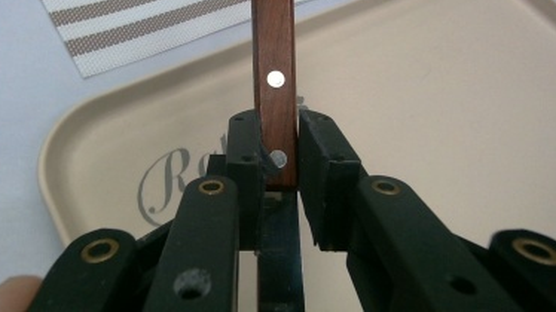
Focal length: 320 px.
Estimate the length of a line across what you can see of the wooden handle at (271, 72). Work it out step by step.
Real size ≈ 1.2 cm
Opposite edges: (255, 73), (294, 72)
Size in pixels = sqrt((294 - 255)^2 + (73 - 72)^2) = 39 px
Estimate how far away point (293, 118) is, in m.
0.102
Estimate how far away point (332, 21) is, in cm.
20.9
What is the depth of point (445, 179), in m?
0.176
